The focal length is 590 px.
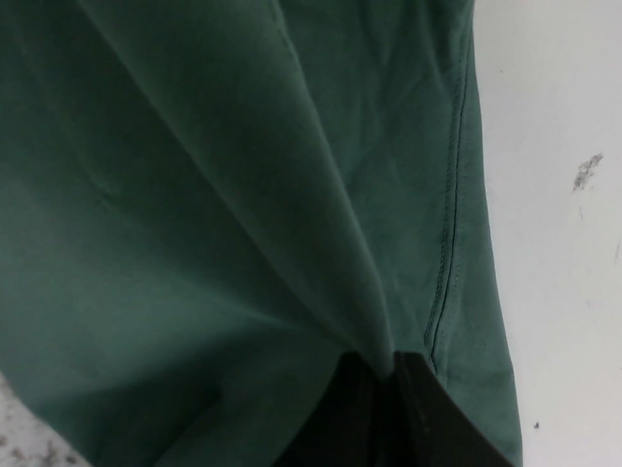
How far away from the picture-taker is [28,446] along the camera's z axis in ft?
0.694

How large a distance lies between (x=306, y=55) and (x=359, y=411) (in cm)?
15.1

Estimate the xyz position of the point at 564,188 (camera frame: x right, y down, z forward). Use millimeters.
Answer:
(112, -20, 252)

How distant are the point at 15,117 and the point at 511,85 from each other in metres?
0.187

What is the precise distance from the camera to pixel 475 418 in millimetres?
238

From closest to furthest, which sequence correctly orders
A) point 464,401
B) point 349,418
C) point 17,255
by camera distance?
point 349,418 → point 17,255 → point 464,401

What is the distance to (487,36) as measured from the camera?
244mm

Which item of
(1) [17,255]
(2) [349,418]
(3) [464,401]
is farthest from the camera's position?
(3) [464,401]

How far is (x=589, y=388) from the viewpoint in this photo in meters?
0.255

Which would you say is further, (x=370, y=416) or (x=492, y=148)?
(x=492, y=148)

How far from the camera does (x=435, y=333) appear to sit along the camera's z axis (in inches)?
9.08

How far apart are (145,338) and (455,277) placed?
118 mm

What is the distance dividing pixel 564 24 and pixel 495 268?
0.111 meters

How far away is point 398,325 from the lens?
0.228m

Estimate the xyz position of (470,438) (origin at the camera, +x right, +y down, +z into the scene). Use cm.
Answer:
(2.2, 2.9, 8.1)

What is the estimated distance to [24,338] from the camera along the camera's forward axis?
20.0 centimetres

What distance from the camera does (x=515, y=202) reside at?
24.7 cm

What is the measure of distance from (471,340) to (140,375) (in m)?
0.127

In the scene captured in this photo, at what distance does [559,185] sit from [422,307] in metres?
0.085

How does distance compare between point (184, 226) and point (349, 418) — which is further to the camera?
point (184, 226)

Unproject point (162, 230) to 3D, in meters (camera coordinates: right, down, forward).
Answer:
(-0.049, -0.001, 0.201)

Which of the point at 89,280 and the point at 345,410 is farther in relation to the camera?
the point at 89,280

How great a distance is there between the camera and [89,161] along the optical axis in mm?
198
